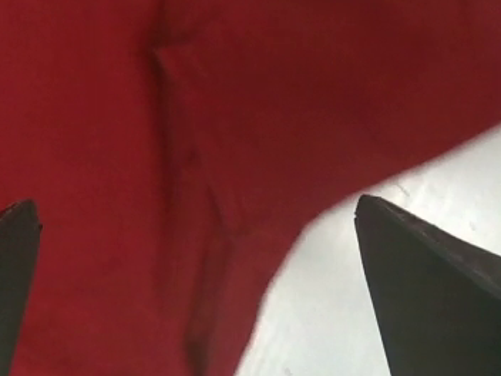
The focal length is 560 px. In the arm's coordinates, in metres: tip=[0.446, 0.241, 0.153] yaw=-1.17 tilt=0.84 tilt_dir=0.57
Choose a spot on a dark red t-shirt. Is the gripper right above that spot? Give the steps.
Dark red t-shirt: pixel (175, 19)
Spot straight below the gripper: (246, 166)
Gap right in the picture ≈ -0.035 m
Gap up in the picture ≈ 0.073 m
Picture right, in the arm's axes = (cos(yaw), sin(yaw)) = (cos(-1.17), sin(-1.17)) = (0.390, -0.921)
Picture up, in the arm's axes = (-sin(yaw), cos(yaw)) = (0.921, 0.390)
Move = gap right × picture right + gap up × picture up = -0.035 × (0.390, -0.921) + 0.073 × (0.921, 0.390) = (0.054, 0.061) m
Goal = tip + move = (0.446, 0.241) + (0.054, 0.061) = (0.500, 0.302) m
Distance to move = √(0.054² + 0.061²) = 0.081 m
Lined up (within 0.02 m)? 0.081 ≥ 0.02, so no
